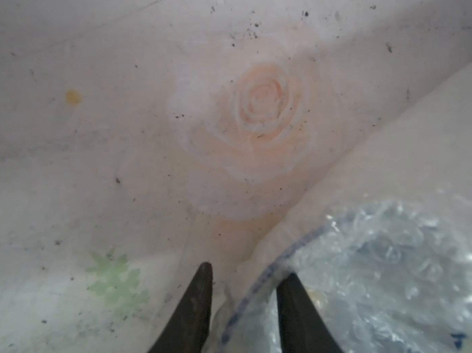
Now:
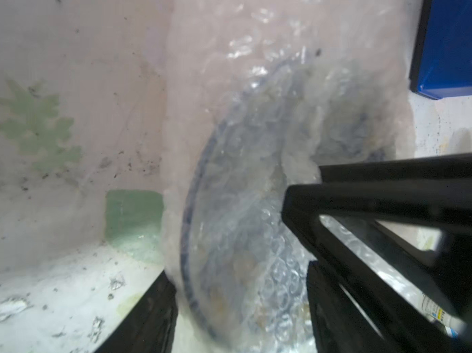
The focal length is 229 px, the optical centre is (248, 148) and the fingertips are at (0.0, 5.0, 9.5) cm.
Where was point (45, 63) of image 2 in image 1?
[115, 232]
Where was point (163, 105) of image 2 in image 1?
[211, 233]
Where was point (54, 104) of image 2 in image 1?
[124, 261]
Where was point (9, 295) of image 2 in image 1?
out of view
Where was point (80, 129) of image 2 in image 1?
[145, 275]
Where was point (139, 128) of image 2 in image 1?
[191, 261]
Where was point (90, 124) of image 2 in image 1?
[153, 269]
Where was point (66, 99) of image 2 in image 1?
[132, 255]
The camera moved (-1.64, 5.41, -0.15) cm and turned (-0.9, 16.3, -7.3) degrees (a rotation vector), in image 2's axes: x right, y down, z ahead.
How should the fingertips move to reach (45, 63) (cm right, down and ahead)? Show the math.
Same point in image 1: (115, 232)
Lens distortion: small
Corrected for the turn = (115, 232) rotated by (0.9, -16.3, 7.3) degrees = (-5, 223)
Shift in y = 223 - 63 = 160 px
Pixels from centre = 223 - 148 = 75 px
Depth = (focal length × move down - pixels from centre × move ahead) / shift = (229 × 5.41 - 75 × (-0.15)) / 160 = (1238.89 - (-11.25)) / 160 = 1250.14 / 160 = 7.8 cm
Right of the camera ≈ -6.9 cm
Down from the camera ≈ -2.7 cm
From the fingertips = (right, down, depth) - fingertips = (-6.9, -2.7, 7.8) - (0.0, 5.0, 9.5) = (-6.9, -7.7, -1.7) cm
Is that point where the fingertips would close? no
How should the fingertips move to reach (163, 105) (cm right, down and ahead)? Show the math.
Same point in image 1: (211, 233)
Lens distortion: small
Corrected for the turn = (211, 233) rotated by (0.9, -16.3, 7.3) degrees = (128, 227)
Shift in y = 227 - 105 = 122 px
Pixels from centre = 227 - 148 = 79 px
Depth = (focal length × move down - pixels from centre × move ahead) / shift = (229 × 5.41 - 79 × (-0.15)) / 122 = (1238.89 - (-11.85)) / 122 = 1250.74 / 122 = 10.3 cm
Right of the camera = (x - centre x) × depth / focal length = (163 - 248) × 10.3 / 229 = -3.8 cm
Down from the camera = (y - centre y) × depth / focal length = (105 - 148) × 10.3 / 229 = -1.9 cm
From the fingertips = (right, down, depth) - fingertips = (-3.8, -1.9, 10.3) - (0.0, 5.0, 9.5) = (-3.8, -6.9, 0.8) cm
Is that point where the fingertips would close? no
